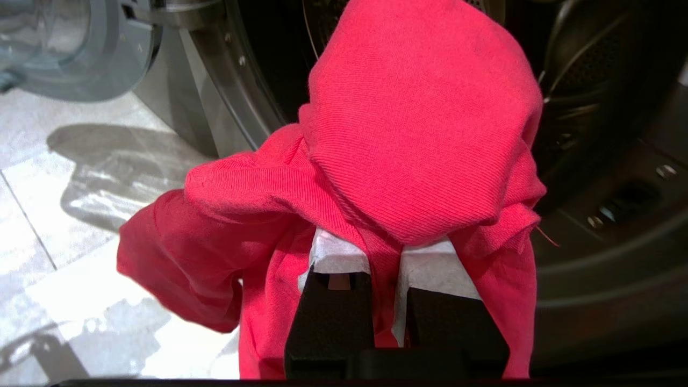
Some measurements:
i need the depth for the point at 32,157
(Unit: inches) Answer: around 33.2 inches
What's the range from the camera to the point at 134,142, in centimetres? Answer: around 90.1 centimetres
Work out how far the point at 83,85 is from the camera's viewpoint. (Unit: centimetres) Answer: around 51.6 centimetres
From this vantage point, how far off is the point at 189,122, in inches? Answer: around 32.0 inches
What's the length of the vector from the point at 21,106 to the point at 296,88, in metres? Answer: around 0.927 metres
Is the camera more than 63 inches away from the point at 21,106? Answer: no
